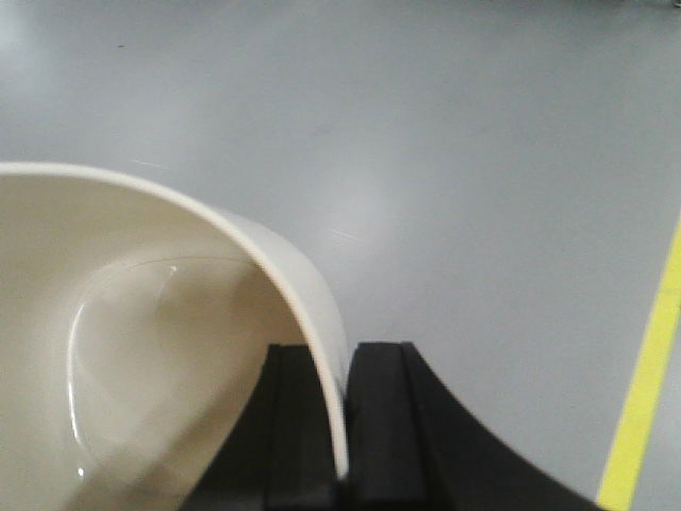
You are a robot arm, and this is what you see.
The distance from the camera to the spot at (x=608, y=394) is 1218mm.
Of the pair the grey floor at (x=480, y=160) and the glossy cream-white plastic bin at (x=138, y=320), the one farther out is the grey floor.
The spot at (x=149, y=210) appears at a camera distance of 147mm.
Of the pair the spot at (x=385, y=461) and the spot at (x=180, y=300), the one farther out is the spot at (x=180, y=300).
The 3D distance between the glossy cream-white plastic bin at (x=138, y=320) and the spot at (x=185, y=286) comes to 20mm.
From the viewpoint of this photo, the spot at (x=185, y=286) is 172mm away.
Between the spot at (x=343, y=397) and the spot at (x=245, y=119), the greater distance from the camera belongs to the spot at (x=245, y=119).
